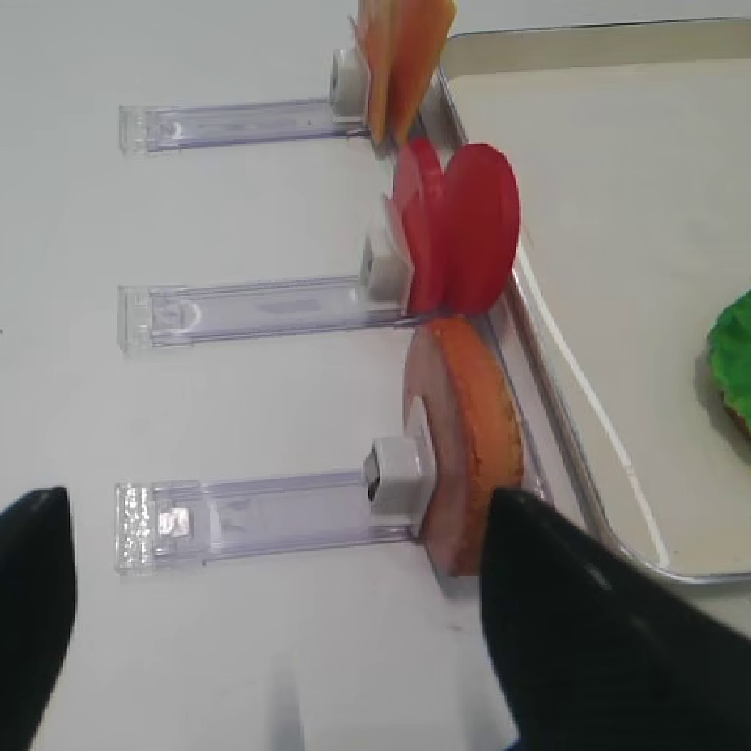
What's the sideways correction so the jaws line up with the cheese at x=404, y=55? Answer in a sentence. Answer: Taken left-right from the claw, the cheese at x=404, y=55 is located 7.5 cm right.
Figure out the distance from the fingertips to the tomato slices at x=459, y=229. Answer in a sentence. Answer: Measured from the fingertips, the tomato slices at x=459, y=229 are 25.6 cm away.
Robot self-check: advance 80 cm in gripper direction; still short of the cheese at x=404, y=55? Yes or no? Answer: No
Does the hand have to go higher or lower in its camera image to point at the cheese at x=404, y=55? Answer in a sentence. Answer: To aim directly at the cheese at x=404, y=55, the end effector must shift, in its own camera frame, up.
